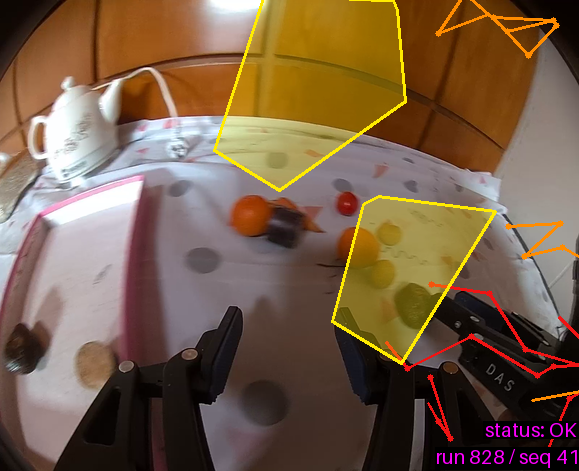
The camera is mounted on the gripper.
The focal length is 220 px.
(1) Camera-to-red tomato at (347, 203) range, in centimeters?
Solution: 24.4 cm
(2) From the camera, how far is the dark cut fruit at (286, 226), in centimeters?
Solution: 18.3 cm
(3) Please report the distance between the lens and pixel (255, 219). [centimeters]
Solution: 18.6 cm
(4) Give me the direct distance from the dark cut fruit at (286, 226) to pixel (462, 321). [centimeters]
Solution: 15.5 cm
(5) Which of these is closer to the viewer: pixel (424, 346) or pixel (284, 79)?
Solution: pixel (424, 346)
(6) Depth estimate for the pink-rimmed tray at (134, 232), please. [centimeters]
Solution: 15.4 cm
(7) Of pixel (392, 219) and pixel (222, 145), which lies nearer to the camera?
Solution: pixel (392, 219)
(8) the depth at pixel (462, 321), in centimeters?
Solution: 11.1 cm
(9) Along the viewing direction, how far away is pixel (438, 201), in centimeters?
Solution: 32.9 cm
